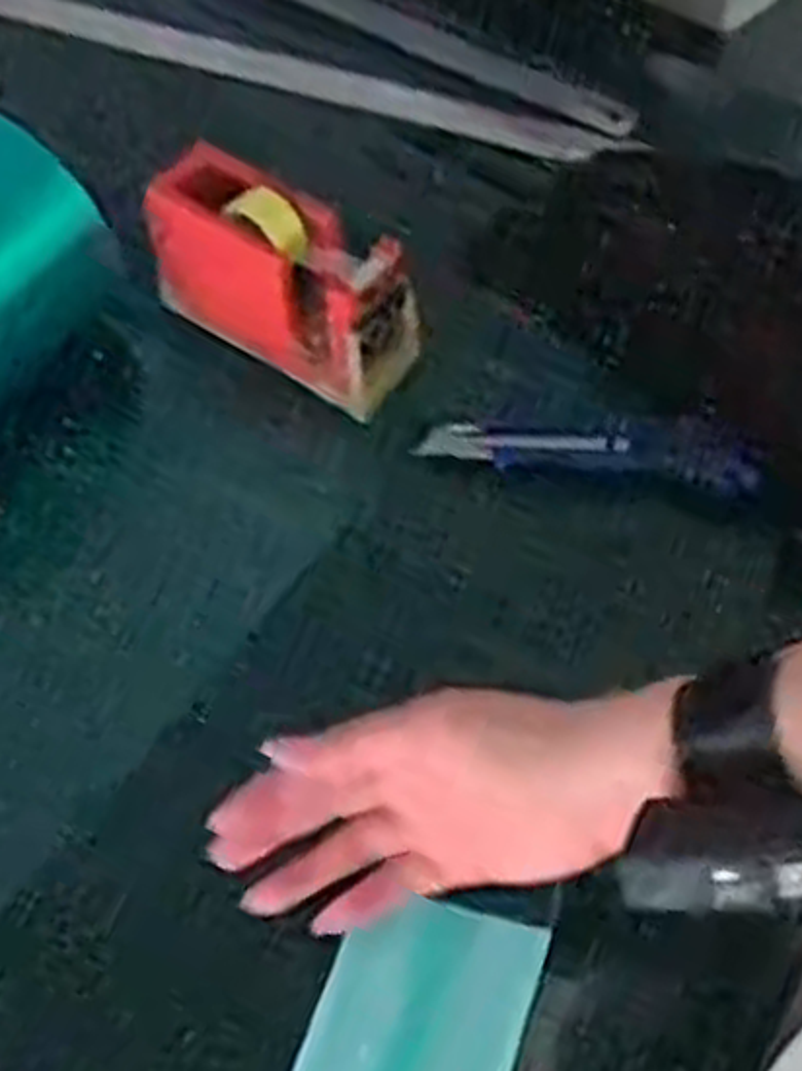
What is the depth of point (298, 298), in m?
0.641
